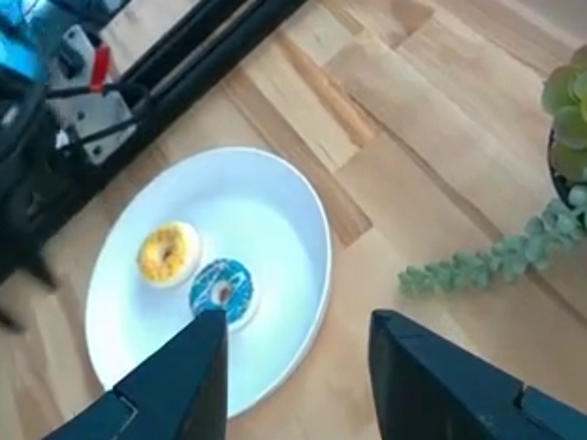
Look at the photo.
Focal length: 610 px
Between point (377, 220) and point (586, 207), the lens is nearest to point (586, 207).
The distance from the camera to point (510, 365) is 31 centimetres.
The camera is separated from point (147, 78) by 52 centimetres.
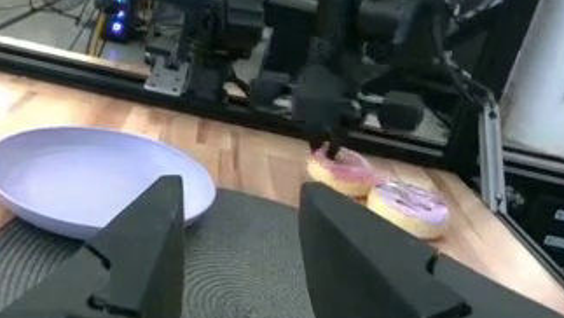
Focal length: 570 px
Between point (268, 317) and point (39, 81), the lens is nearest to point (268, 317).
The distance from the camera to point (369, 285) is 8 centimetres.
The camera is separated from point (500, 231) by 63 centimetres.
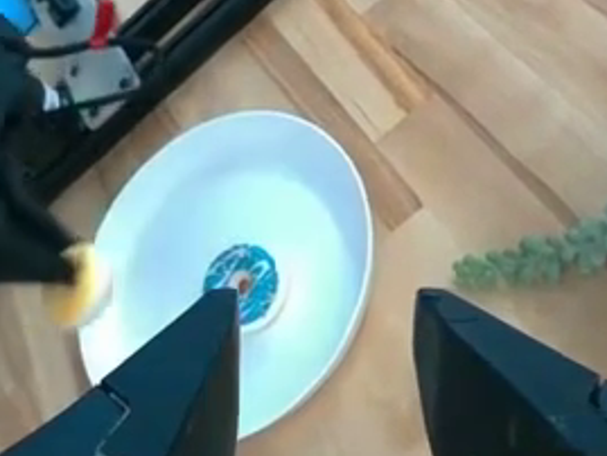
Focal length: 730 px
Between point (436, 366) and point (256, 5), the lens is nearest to point (436, 366).
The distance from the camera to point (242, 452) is 38 centimetres.
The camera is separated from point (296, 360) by 37 centimetres.
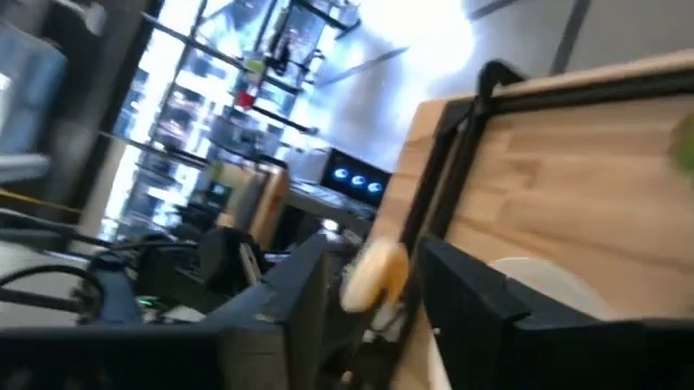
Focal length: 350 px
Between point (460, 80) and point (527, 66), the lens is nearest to point (527, 66).
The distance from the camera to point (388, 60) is 291 centimetres.
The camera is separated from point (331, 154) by 196 centimetres.
